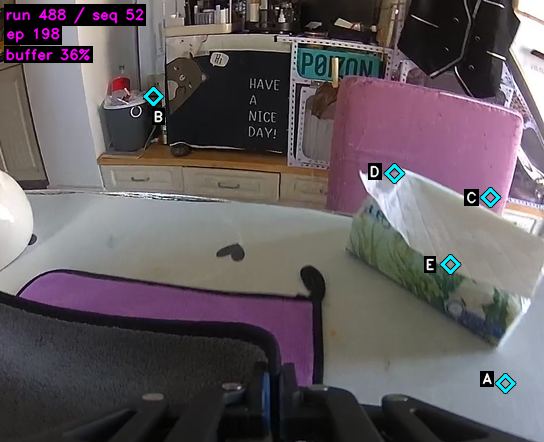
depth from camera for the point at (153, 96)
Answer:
Maybe 185.4 centimetres.
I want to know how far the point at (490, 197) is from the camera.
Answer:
The point at (490, 197) sits about 130.8 centimetres away.
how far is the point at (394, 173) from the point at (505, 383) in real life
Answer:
That's roughly 20.8 centimetres.
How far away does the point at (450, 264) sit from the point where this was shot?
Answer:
I'd estimate 24.8 centimetres.
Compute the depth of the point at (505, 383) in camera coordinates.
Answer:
Depth: 22.4 centimetres.
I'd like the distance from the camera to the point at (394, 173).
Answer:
Close to 32.1 centimetres.
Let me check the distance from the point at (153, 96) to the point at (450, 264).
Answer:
~192.6 centimetres
